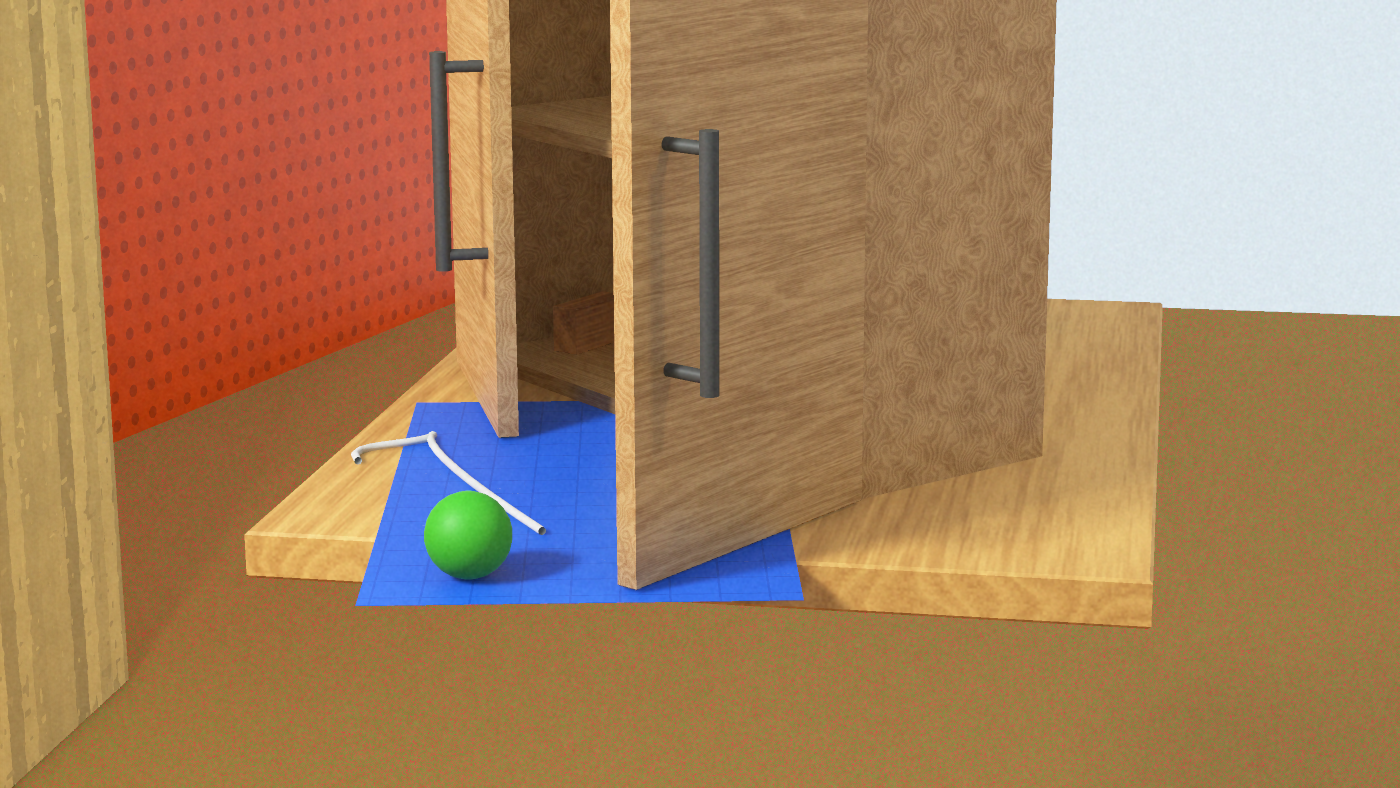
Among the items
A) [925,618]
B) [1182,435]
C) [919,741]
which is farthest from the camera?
[1182,435]

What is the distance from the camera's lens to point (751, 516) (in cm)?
151.5

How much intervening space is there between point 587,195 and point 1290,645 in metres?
2.254

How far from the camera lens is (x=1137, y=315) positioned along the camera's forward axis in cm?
209.8

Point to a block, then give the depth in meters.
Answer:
(584, 323), 1.931 meters

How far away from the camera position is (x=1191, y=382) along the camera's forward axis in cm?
545.6

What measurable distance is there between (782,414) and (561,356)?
0.432 metres

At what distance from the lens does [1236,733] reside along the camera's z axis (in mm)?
3593

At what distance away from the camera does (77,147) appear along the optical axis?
11.614 feet

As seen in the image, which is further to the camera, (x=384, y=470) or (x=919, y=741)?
(x=919, y=741)

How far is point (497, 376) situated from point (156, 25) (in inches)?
137.55

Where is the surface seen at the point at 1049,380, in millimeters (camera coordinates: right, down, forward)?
(258, -10, 1897)

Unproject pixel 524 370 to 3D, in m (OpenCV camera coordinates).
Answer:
(-0.130, -0.017, 1.898)

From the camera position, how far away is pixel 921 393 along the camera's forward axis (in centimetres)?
162.7

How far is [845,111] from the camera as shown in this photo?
152.4cm

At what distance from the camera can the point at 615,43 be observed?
1369 mm

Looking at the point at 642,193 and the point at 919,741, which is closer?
the point at 642,193

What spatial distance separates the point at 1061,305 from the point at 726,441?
716 mm
